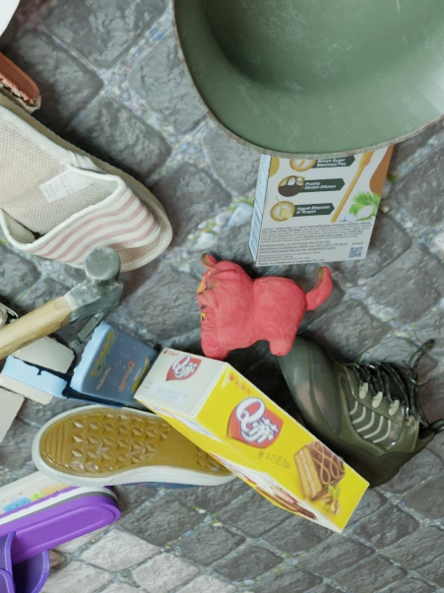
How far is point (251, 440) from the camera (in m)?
0.865
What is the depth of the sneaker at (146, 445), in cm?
98.1
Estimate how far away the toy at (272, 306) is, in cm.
82.2
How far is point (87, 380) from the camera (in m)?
0.792
